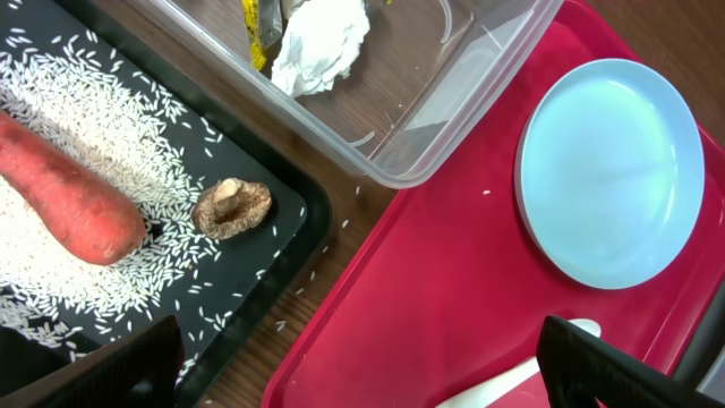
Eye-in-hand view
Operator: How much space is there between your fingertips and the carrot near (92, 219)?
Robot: 16.7 cm
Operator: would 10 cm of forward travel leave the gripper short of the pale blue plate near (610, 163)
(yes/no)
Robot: yes
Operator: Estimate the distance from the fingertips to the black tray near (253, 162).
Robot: 17.5 cm
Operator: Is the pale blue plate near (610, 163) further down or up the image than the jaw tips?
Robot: up
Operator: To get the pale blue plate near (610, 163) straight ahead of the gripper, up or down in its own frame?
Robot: down
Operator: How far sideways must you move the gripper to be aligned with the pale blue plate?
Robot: right: 21.3 cm
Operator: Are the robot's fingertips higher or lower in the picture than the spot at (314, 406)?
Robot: higher
